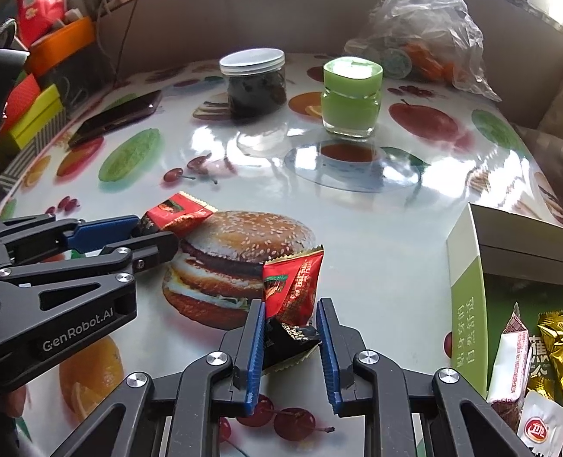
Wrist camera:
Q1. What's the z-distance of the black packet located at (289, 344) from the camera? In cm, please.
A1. About 9.9 cm from the camera.

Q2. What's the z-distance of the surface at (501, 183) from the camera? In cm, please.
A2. About 17.9 cm from the camera.

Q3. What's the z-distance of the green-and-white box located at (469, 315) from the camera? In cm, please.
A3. About 10.1 cm from the camera.

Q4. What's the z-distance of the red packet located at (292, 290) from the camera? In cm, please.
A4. About 11.6 cm from the camera.

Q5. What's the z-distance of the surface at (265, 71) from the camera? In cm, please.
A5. About 23.1 cm from the camera.

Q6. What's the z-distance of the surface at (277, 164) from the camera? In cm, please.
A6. About 21.0 cm from the camera.

